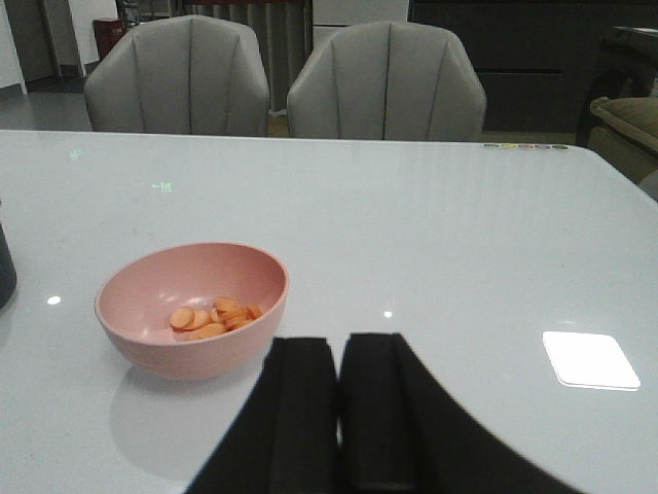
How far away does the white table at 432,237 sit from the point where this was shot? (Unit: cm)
That's 56.7 centimetres.

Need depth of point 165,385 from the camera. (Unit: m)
The depth is 0.358 metres.

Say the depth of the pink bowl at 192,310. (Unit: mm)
Looks like 415 millimetres.

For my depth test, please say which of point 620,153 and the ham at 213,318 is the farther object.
Point 620,153 is deeper.

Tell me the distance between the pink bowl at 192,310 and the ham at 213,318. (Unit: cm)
approx 1.9 centimetres

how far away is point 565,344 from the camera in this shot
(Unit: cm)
Maybe 40.2 centimetres.

